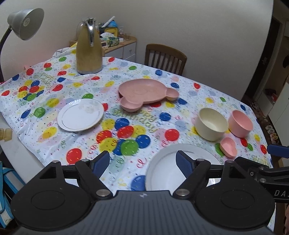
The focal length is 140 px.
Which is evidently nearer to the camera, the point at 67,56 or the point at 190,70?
the point at 67,56

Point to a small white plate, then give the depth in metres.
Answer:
[81,114], 0.393 metres

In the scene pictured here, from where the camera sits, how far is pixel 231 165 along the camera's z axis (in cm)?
8.5

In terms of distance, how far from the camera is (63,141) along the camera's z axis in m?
0.302

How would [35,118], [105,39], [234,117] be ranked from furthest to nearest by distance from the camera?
[105,39] > [234,117] > [35,118]

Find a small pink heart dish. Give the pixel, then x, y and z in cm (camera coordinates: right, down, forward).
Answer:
(228, 146), at (28.0, 8.5, 37.5)

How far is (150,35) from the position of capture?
1.155 meters

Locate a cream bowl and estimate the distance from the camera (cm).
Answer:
[211, 123], 42.9 cm

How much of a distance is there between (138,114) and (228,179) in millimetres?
378

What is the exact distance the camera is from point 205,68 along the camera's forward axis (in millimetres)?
1171

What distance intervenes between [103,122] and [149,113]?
0.485 ft

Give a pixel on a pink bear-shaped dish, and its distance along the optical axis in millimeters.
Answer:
(146,93), 524 millimeters

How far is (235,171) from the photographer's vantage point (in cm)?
7.9

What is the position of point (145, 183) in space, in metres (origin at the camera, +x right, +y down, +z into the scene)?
(0.005, 0.126, 0.253)

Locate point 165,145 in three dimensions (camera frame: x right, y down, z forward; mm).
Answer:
(60, 66, 359)

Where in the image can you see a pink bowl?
[240, 123]

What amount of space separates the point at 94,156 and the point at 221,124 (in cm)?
40.0

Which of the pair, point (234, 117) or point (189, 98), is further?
point (189, 98)

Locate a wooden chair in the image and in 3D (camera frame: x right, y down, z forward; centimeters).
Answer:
(165, 58), at (22.5, -61.6, 124.6)

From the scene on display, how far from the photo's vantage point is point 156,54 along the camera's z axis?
4.136ft

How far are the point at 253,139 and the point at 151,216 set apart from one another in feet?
1.915

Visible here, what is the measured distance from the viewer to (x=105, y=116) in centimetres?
40.3

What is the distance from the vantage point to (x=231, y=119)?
41.3cm
